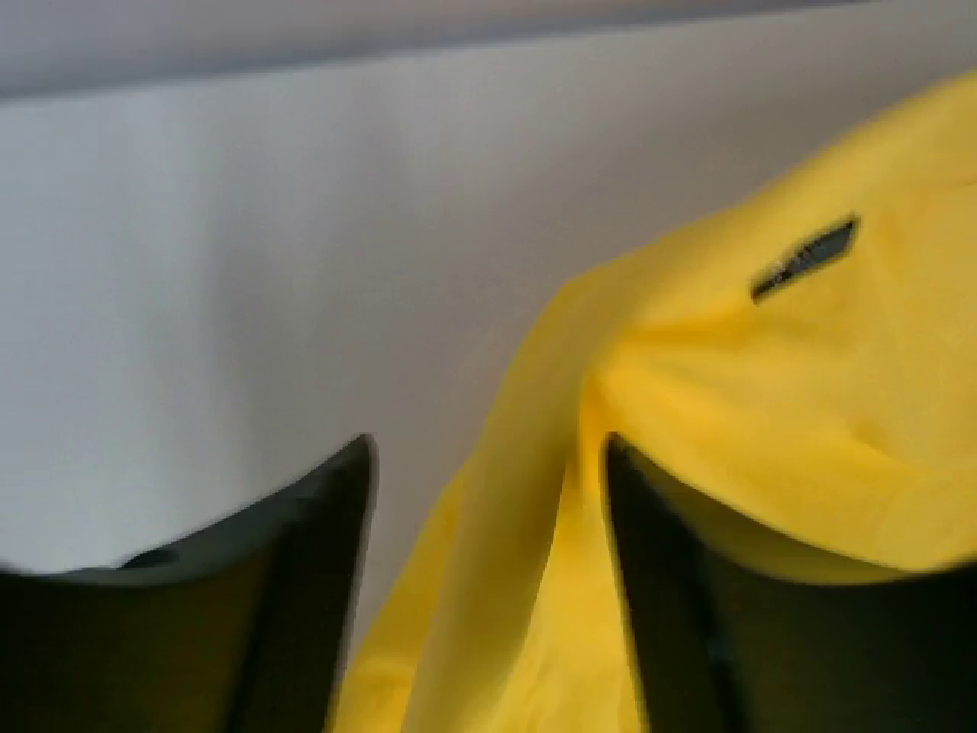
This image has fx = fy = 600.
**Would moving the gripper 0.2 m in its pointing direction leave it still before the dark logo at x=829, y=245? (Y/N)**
N.

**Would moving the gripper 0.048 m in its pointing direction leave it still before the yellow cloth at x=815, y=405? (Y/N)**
Y.

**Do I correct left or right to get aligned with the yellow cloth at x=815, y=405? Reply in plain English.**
With the gripper as reference, the yellow cloth at x=815, y=405 sits to the right.

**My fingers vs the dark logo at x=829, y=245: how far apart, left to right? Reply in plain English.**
Seen from the wrist camera, the dark logo at x=829, y=245 is offset from the fingertips by 6.2 in to the right.

